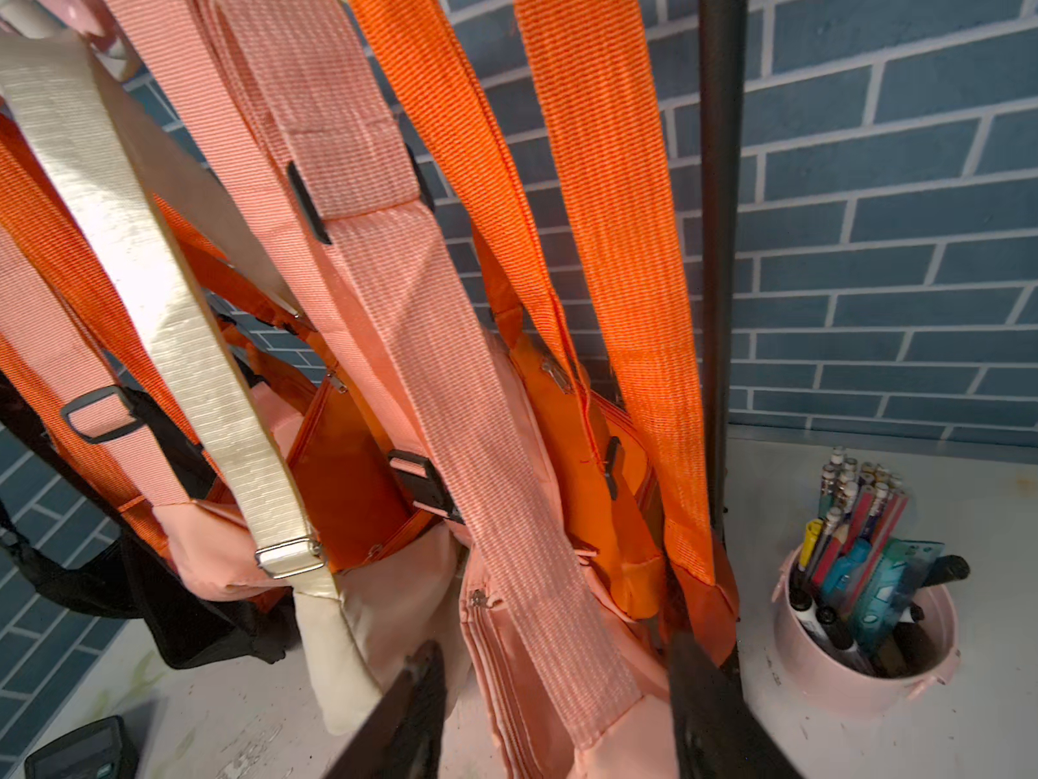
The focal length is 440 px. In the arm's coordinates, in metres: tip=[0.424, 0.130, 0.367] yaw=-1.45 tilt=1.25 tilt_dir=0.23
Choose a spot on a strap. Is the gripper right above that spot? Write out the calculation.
Strap: at (95, 169)
Where the gripper would land: (638, 757)
Gap right in the image ≈ -0.182 m
Gap up in the image ≈ 0.168 m
Image right, in the arm's axes = (cos(yaw), sin(yaw)) = (cos(-1.45), sin(-1.45)) = (0.121, -0.993)
Image up, in the arm's axes = (-sin(yaw), cos(yaw)) = (0.993, 0.121)
Move = gap right × image right + gap up × image up = -0.182 × (0.121, -0.993) + 0.168 × (0.993, 0.121) = (0.145, 0.201) m
New position = tip + move = (0.424, 0.130) + (0.145, 0.201) = (0.569, 0.331) m
Distance to move = √(0.145² + 0.201²) = 0.248 m
Lined up (within 0.02 m)? 0.248 ≥ 0.02, so no
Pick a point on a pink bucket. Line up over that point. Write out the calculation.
Pink bucket: at (860, 696)
Where the gripper would land: (638, 757)
Gap right in the image ≈ 0.135 m
Gap up in the image ≈ 0.044 m
Image right, in the arm's axes = (cos(yaw), sin(yaw)) = (cos(-1.45), sin(-1.45)) = (0.121, -0.993)
Image up, in the arm's axes = (-sin(yaw), cos(yaw)) = (0.993, 0.121)
Move = gap right × image right + gap up × image up = 0.135 × (0.121, -0.993) + 0.044 × (0.993, 0.121) = (0.060, -0.129) m
New position = tip + move = (0.424, 0.130) + (0.060, -0.129) = (0.484, 0.001) m
Distance to move = √(0.060² + (-0.129)²) = 0.142 m
Lined up before moving (within 0.02 m)? 0.142 ≥ 0.02, so no
